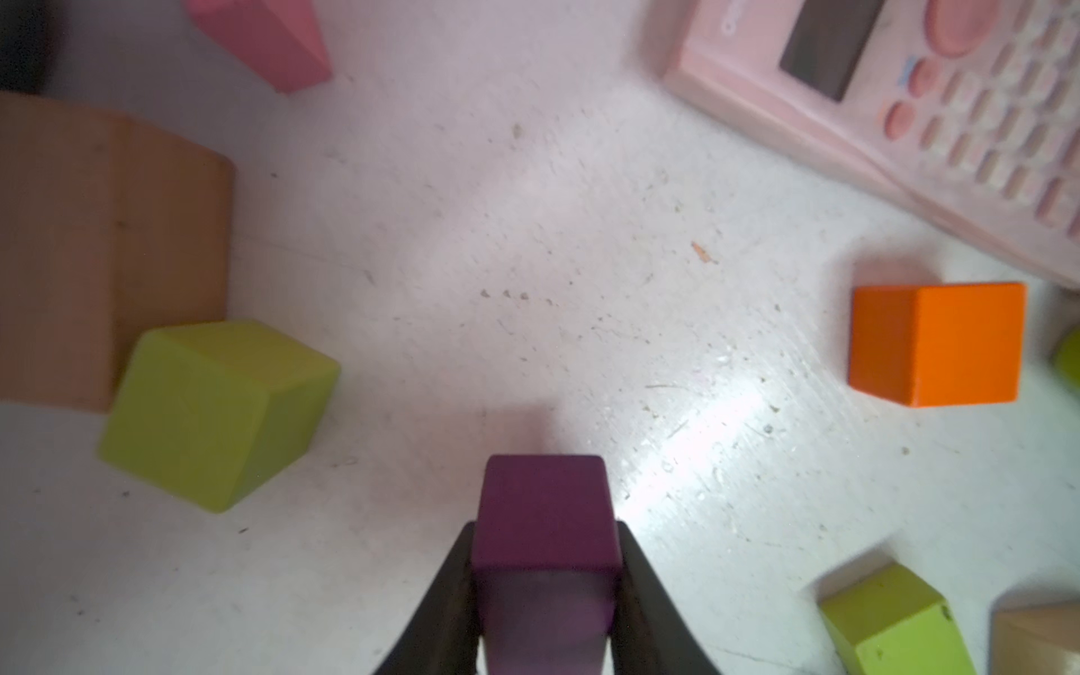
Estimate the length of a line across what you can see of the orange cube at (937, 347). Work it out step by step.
Physical span ≈ 2.9 cm
Opposite edges: (936, 285), (939, 407)
Span in pixels = √((939 − 936)² + (407 − 285)²) = 122 px
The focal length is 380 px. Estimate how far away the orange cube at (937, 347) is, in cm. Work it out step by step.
Distance from the camera = focal length × physical span ÷ span in pixels = 380 × 2.9 ÷ 122 = 9.0 cm
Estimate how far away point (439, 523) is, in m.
0.12
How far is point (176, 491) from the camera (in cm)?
8.1
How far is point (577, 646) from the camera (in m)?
0.08
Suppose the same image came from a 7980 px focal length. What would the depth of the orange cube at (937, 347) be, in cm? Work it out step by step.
Distance from the camera = focal length × physical span ÷ span in pixels = 7980 × 2.9 ÷ 122 = 189.7 cm
